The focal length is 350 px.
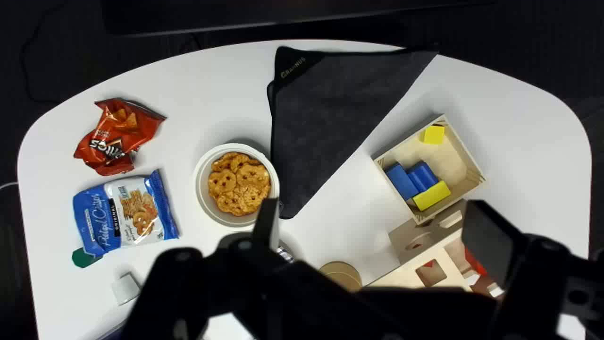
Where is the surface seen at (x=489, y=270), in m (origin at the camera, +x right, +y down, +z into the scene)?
(0.074, 0.040, 0.138)

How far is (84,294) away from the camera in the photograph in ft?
2.385

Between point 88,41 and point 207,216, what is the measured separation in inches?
49.22

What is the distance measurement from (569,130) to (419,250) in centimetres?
33.6

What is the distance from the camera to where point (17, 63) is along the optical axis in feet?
4.833

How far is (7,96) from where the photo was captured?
4.915 feet

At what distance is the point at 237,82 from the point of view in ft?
2.049

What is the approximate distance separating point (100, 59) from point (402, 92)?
1.356m

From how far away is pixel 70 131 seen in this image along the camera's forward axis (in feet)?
2.200

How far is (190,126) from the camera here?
647 mm

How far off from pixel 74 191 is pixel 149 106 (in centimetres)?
23.8

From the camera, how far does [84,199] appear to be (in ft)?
2.164

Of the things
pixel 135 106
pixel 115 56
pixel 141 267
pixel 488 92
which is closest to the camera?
pixel 488 92

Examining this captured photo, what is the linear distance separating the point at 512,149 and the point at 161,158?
0.637 m

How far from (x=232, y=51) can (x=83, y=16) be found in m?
1.187

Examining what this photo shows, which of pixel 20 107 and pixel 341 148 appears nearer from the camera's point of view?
pixel 341 148

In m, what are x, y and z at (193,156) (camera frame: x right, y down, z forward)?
(-0.211, -0.028, 0.656)

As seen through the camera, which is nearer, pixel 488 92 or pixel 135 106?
pixel 488 92

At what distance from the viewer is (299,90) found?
608 millimetres

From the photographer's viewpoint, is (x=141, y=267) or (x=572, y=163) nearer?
(x=572, y=163)

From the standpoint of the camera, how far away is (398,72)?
1.923ft

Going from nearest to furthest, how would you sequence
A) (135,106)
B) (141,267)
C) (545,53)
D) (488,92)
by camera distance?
(488,92) < (135,106) < (141,267) < (545,53)

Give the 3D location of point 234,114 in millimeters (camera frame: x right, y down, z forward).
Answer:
(-129, -104, 634)
